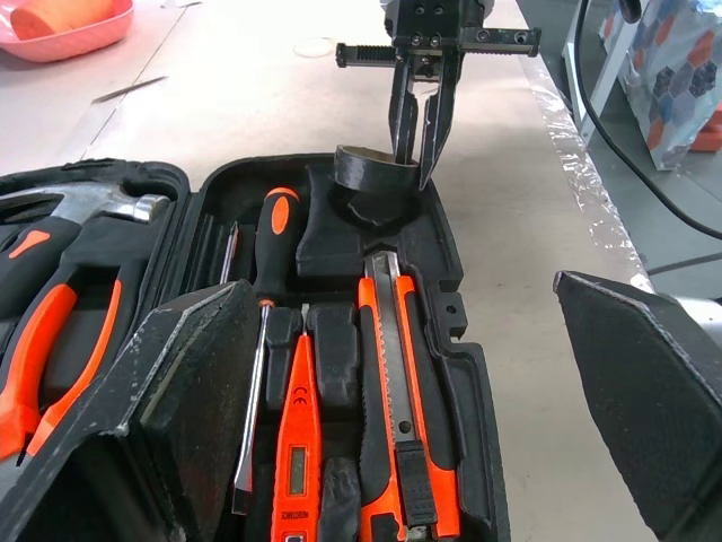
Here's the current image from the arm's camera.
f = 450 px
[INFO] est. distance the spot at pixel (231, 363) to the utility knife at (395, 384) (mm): 119
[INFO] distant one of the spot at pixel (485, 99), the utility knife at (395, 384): spot at pixel (485, 99)
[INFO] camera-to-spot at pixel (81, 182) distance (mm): 273
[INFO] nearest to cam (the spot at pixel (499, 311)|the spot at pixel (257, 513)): spot at pixel (257, 513)
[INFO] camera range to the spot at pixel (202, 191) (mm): 252
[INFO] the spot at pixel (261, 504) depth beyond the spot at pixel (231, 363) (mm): 85
